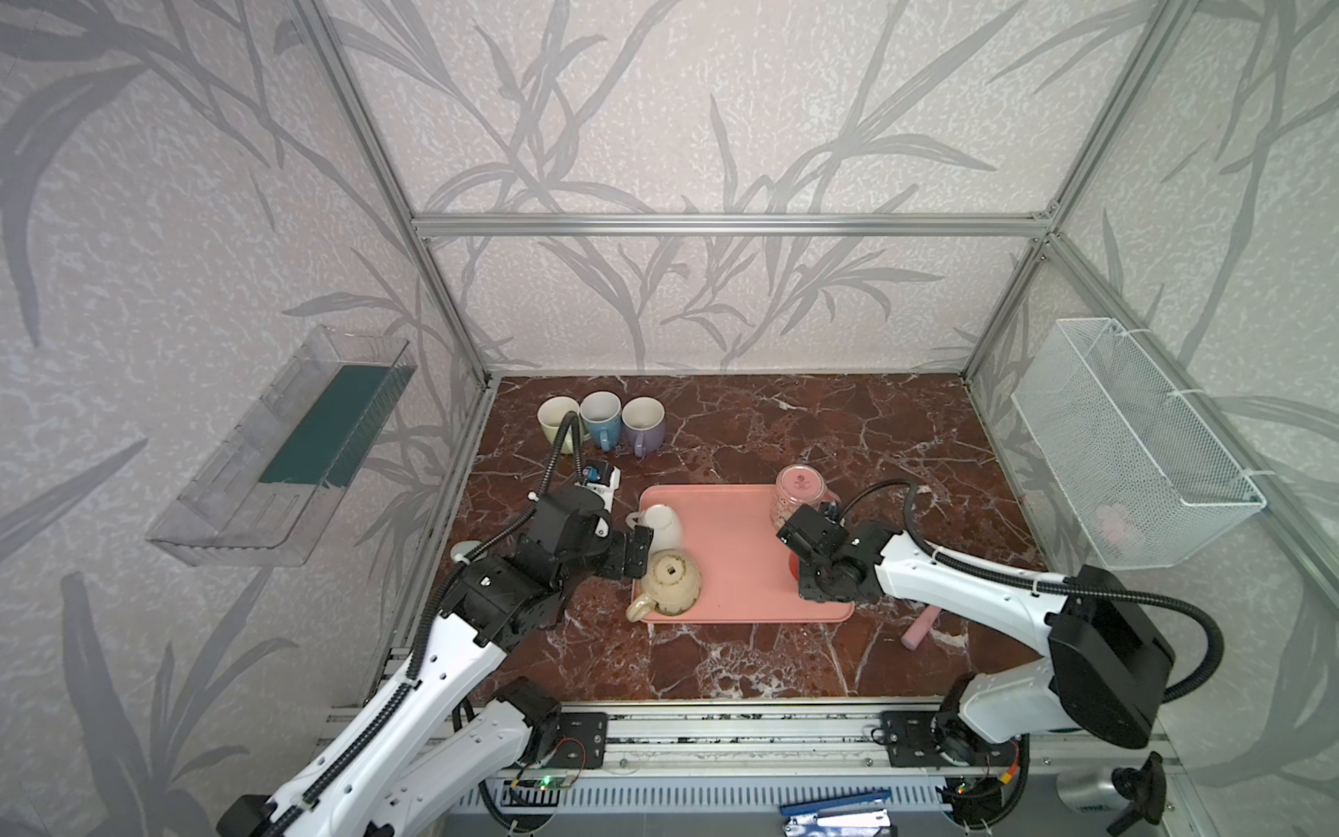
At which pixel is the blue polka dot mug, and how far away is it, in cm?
(600, 410), 107.7 cm
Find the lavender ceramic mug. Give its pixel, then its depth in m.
(645, 418), 1.085 m
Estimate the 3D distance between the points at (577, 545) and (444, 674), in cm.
16.2
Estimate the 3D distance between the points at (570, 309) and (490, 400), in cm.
29.6
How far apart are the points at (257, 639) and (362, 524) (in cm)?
23.1
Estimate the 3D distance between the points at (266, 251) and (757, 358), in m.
0.914
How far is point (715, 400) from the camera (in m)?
1.190
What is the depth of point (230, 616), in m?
0.622
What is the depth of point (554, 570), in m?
0.525
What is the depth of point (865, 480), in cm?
105.2
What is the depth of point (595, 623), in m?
0.867
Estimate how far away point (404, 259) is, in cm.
97.6
